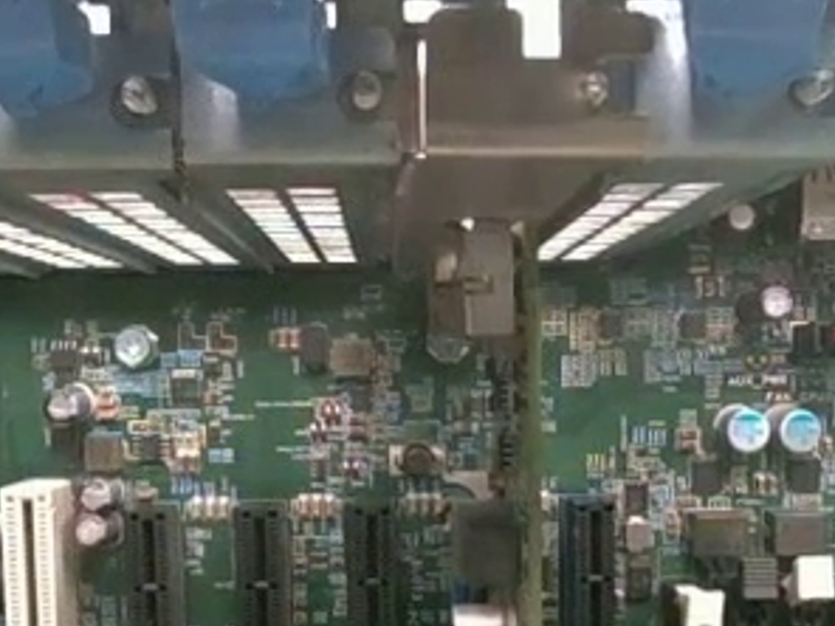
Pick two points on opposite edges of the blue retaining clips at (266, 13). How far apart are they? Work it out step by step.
Real span ≈ 1.2 cm
Endpoints: (173, 24), (322, 8)
Span in the image = √((322 - 173)² + (24 - 8)²) = 150 px
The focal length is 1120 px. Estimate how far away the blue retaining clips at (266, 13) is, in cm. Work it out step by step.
Depth = focal length · real span / span in the image = 1120 · 1.2 / 150 = 9.0 cm
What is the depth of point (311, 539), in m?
0.212
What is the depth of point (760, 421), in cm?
20.6
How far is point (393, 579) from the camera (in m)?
0.209
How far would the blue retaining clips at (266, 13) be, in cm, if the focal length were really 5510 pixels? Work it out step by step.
Depth = focal length · real span / span in the image = 5510 · 1.2 / 150 = 44.1 cm
